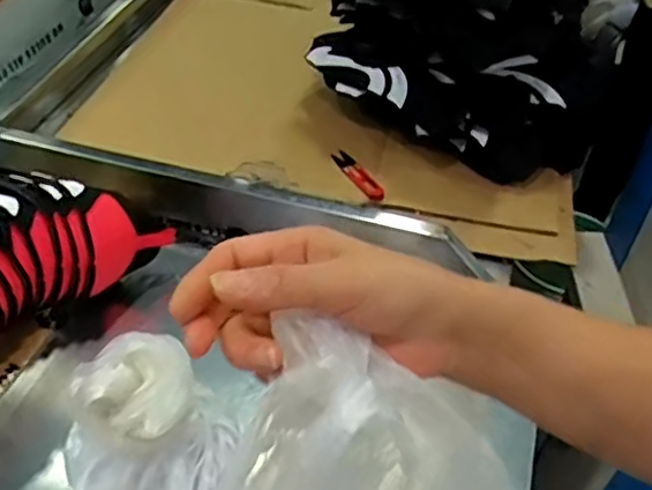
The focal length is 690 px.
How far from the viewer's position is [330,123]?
967 mm

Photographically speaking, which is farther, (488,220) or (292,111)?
(292,111)

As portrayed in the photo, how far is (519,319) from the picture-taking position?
12.89 inches

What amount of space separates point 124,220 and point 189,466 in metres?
0.29

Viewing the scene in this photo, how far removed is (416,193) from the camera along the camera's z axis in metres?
0.87

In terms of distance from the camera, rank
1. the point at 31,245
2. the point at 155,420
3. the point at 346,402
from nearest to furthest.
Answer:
the point at 346,402, the point at 155,420, the point at 31,245

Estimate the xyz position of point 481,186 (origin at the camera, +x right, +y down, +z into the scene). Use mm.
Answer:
(194, -72, 861)

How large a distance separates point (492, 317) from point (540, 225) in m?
0.51

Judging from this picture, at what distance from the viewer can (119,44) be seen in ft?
3.66

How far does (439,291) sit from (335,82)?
2.142ft

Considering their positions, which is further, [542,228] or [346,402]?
[542,228]

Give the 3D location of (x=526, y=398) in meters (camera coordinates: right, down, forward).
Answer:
(0.102, 0.077, 0.349)

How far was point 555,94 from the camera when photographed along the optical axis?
85.7 cm

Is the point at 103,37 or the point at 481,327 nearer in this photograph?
the point at 481,327

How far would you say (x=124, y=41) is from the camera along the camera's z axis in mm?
1126

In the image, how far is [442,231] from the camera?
0.72 metres

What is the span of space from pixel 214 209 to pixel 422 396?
0.56 m

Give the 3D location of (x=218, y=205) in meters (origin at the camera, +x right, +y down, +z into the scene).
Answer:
(-0.125, -0.046, 0.811)

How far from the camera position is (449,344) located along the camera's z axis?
328 millimetres

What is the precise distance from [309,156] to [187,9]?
0.44 metres

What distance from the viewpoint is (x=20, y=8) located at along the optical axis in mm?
962

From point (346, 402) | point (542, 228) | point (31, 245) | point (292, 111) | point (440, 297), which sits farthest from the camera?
point (292, 111)

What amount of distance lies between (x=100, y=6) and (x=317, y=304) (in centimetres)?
97.5
